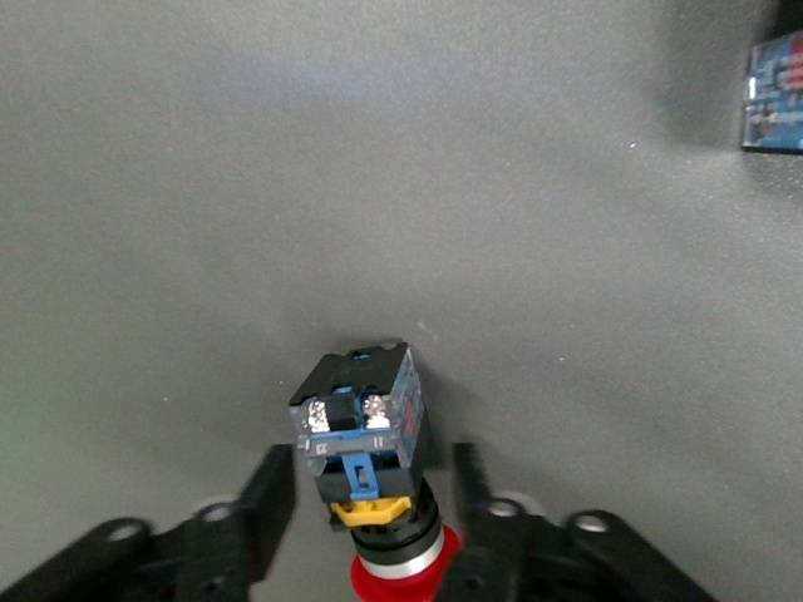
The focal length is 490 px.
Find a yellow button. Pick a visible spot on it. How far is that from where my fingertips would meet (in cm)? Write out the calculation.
Where the fingertips would meet: pixel (374, 490), depth ≈ 16.4 cm
Yellow button: pixel (380, 511), depth ≈ 13.2 cm
Forward = object depth - fingertip depth = 13.2 - 16.4 = -3.2 cm
Right of the fingertips ≈ 0.4 cm
Down from the fingertips ≈ -0.6 cm
Distance = √(forward² + right² + down²) = √((-3.2)² + 0.4² + (-0.6)²) = 3.3 cm
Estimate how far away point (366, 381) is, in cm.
13.3
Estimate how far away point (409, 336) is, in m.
0.15
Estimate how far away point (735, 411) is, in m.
0.15
